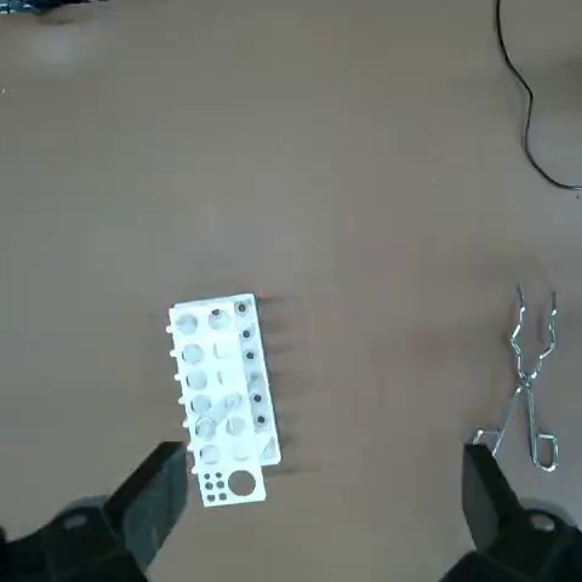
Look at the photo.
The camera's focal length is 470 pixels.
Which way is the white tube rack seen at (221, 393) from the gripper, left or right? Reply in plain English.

With the gripper as reference, the white tube rack seen at (221, 393) sits to the left.

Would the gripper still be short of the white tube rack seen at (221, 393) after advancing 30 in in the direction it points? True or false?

False

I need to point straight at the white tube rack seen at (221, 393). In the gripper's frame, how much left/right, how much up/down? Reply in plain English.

To line the gripper up with the white tube rack seen at (221, 393) in its own frame, it should move 5.4 in to the left and 3.8 in down.

